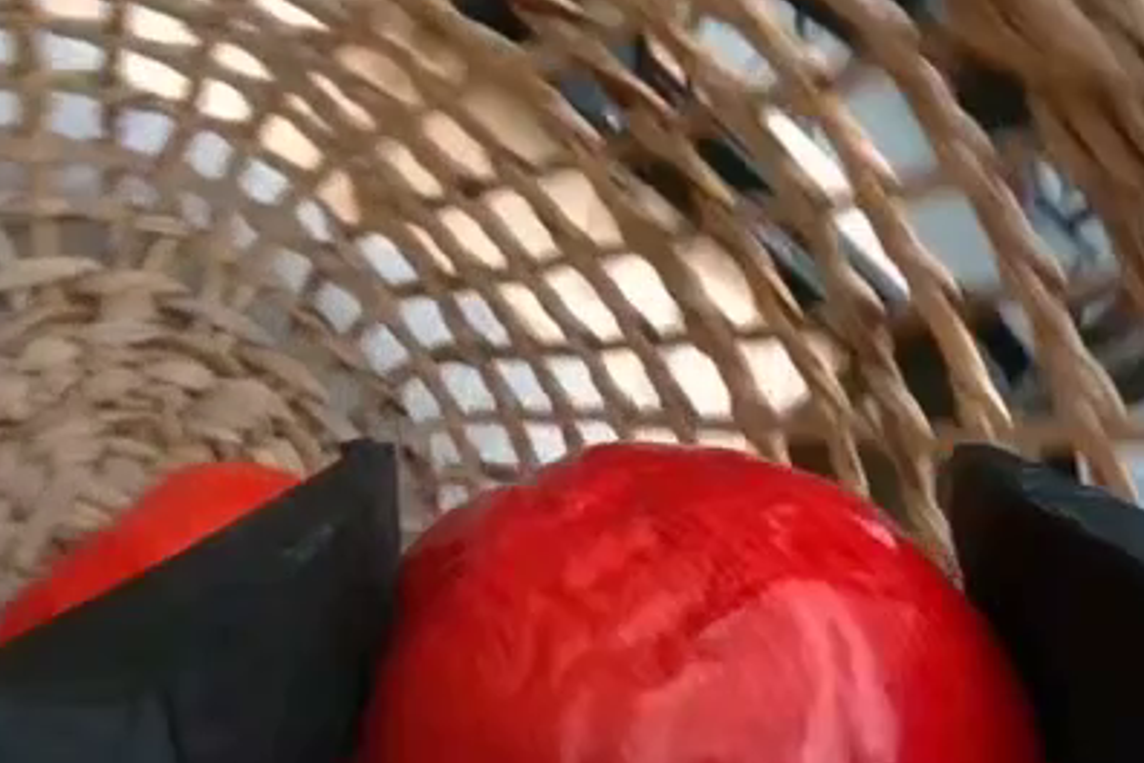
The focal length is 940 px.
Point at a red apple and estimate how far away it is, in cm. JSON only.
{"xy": [694, 660], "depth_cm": 7.8}
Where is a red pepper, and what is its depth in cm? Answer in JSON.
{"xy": [206, 495], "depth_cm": 17.4}
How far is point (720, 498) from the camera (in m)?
0.091
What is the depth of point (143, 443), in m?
0.232
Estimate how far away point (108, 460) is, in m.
0.225
